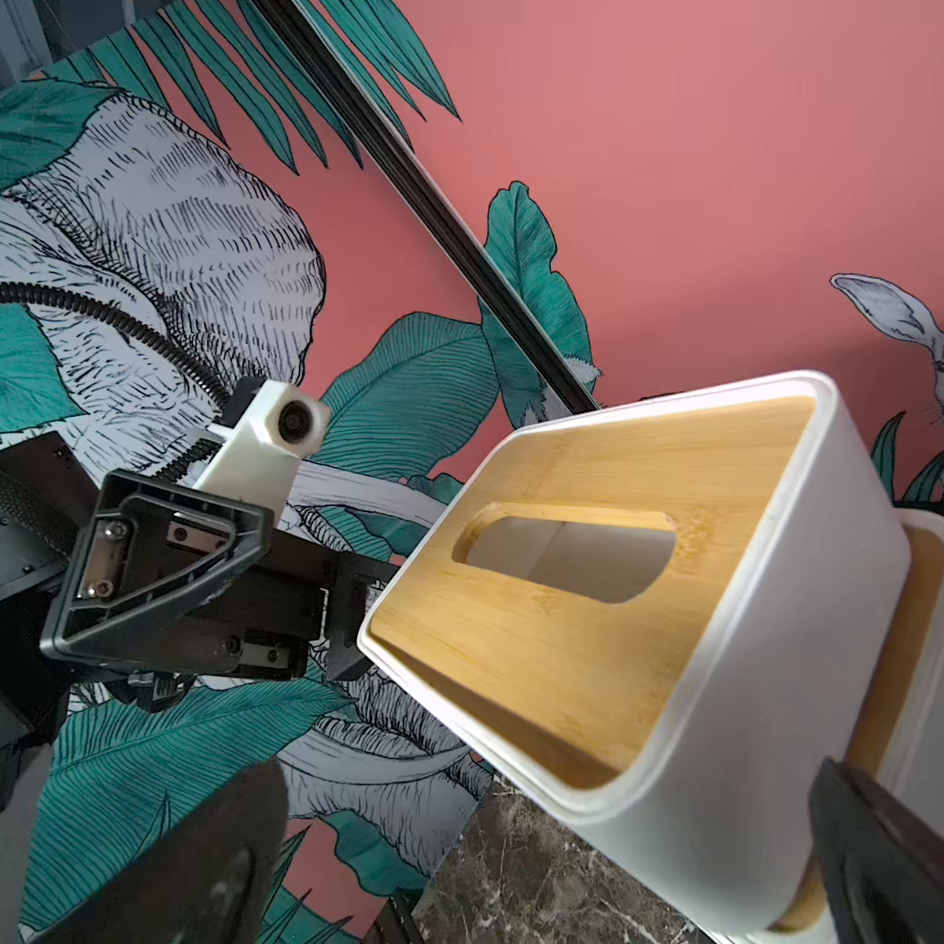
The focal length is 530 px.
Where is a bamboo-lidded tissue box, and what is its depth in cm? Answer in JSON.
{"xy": [636, 611], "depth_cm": 13.2}
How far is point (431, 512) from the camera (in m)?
0.787
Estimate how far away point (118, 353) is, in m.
0.580
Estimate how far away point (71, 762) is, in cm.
56.5
